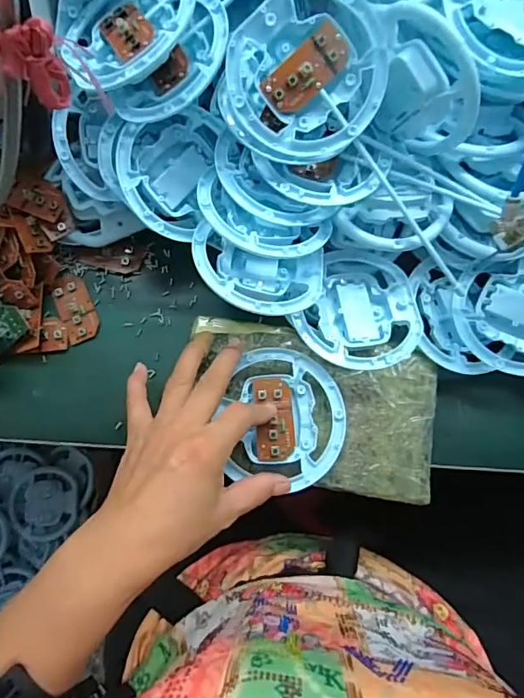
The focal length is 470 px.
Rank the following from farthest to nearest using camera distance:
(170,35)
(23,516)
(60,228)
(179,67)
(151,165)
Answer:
(23,516) → (60,228) → (151,165) → (179,67) → (170,35)

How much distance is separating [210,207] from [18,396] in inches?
8.86

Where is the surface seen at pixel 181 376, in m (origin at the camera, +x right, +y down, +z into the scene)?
(-0.057, 0.019, 0.333)

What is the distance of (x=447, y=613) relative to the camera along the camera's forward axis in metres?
0.444

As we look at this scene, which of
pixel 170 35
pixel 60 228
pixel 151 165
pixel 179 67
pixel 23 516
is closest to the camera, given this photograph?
pixel 170 35

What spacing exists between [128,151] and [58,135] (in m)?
0.057

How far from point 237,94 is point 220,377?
0.629 feet

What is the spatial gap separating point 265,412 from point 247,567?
0.182 metres

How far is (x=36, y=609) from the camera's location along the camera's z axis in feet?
0.891

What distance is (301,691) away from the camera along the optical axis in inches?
8.47

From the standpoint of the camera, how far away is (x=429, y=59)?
294 millimetres

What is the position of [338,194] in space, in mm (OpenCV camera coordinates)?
(55, -112, 336)

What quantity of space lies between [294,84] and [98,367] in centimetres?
26.7

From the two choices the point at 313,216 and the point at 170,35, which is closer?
the point at 170,35

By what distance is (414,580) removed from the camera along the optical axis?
45.6cm

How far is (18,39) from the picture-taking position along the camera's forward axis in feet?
0.576

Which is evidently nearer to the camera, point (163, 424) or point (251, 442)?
point (163, 424)

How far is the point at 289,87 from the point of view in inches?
11.98

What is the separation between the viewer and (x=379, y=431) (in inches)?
15.14

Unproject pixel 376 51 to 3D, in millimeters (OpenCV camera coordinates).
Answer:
(76, -198, 304)

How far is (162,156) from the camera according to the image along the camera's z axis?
0.357 metres

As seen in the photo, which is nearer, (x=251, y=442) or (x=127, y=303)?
(x=251, y=442)

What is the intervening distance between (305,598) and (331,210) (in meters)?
0.282
